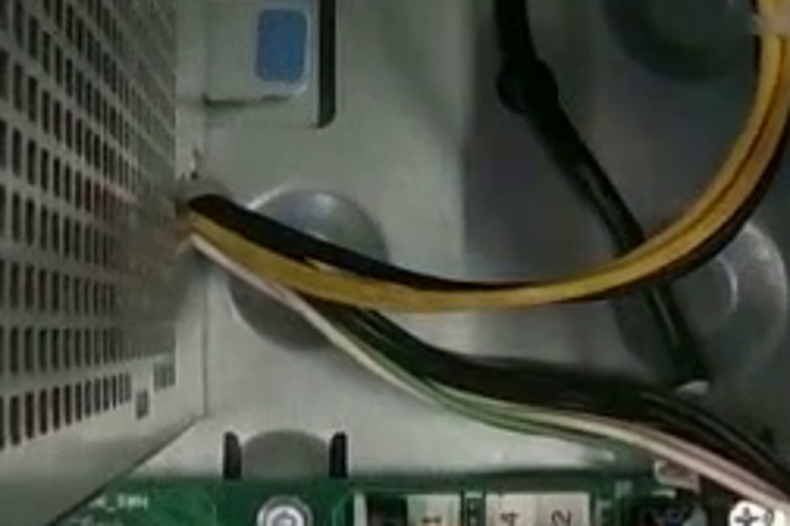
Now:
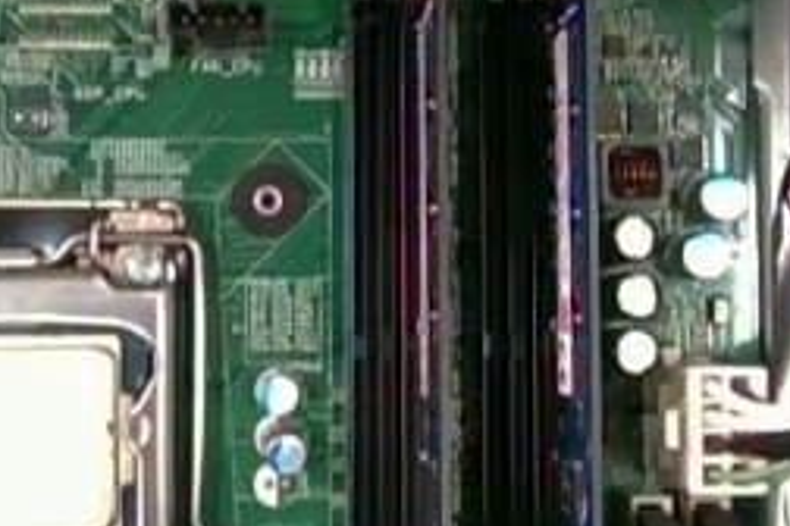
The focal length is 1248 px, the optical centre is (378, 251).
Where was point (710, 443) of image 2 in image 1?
out of view
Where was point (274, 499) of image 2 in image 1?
out of view
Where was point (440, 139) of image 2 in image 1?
out of view
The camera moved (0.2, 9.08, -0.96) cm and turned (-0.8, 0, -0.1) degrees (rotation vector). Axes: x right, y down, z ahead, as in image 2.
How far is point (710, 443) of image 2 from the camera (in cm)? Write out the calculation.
Same point in image 1: out of view, so can't triangulate
Estimated depth ≈ 18.0 cm
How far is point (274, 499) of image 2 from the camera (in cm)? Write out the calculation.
Same point in image 1: out of view, so can't triangulate
Estimated depth ≈ 19.8 cm
